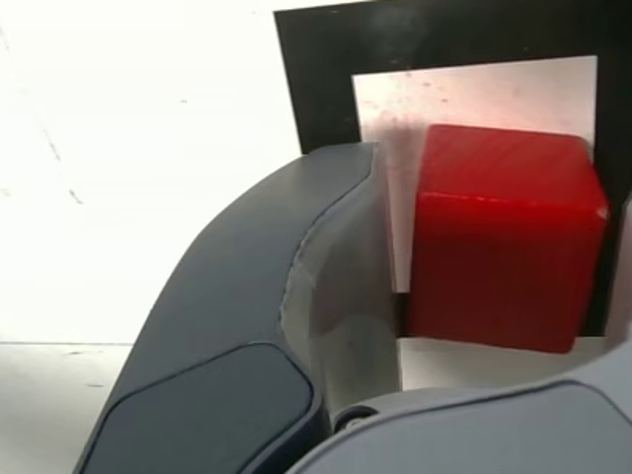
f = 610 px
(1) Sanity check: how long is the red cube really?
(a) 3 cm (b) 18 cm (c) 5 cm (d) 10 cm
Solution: (c)
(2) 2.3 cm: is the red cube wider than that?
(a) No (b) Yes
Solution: (b)
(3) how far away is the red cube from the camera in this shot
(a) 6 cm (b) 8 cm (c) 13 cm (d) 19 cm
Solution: (c)
